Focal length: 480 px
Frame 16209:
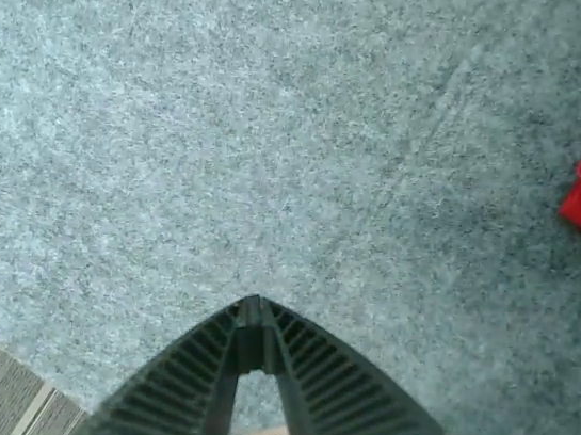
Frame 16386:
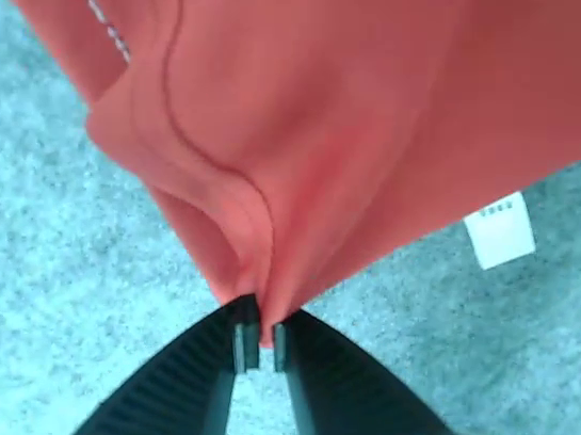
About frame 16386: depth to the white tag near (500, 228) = 6.0 inches
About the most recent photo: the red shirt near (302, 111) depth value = 4.3 inches
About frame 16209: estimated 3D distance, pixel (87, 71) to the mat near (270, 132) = 3.6 inches
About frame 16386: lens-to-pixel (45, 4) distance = 3.5 inches
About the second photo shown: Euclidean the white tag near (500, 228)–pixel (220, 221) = 3.5 inches
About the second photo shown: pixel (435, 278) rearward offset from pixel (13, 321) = 0.9 inches
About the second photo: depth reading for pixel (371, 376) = 3.8 inches
